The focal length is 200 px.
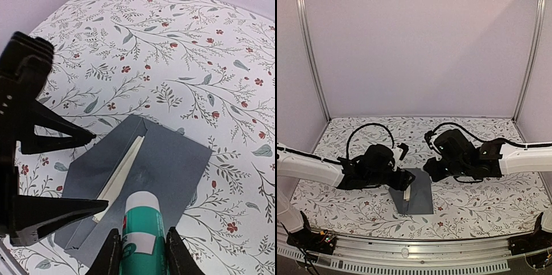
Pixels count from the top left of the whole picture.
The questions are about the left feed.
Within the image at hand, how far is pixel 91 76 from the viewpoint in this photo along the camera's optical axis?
34.4 centimetres

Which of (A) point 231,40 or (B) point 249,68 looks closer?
(B) point 249,68

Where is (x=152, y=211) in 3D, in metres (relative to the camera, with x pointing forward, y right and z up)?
(0.103, 0.008, -0.041)

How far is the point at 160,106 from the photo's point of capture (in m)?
0.293

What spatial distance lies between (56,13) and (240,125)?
23.41 inches

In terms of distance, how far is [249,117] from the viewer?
26.0 cm

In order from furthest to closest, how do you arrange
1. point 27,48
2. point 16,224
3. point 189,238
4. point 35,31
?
point 35,31
point 189,238
point 16,224
point 27,48

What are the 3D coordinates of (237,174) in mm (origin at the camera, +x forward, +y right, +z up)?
(233, 132, -49)

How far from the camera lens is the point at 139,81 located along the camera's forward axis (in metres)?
0.319

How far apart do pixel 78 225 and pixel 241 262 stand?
220 mm

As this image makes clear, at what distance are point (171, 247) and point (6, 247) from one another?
325mm

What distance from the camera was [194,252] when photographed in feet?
0.675

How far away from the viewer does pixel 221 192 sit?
0.229 metres

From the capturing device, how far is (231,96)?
279mm

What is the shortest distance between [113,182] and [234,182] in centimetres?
15.9

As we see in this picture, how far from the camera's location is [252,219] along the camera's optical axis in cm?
20.6

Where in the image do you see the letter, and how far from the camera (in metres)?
(125, 168), 0.250 metres

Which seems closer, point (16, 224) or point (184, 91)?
point (16, 224)
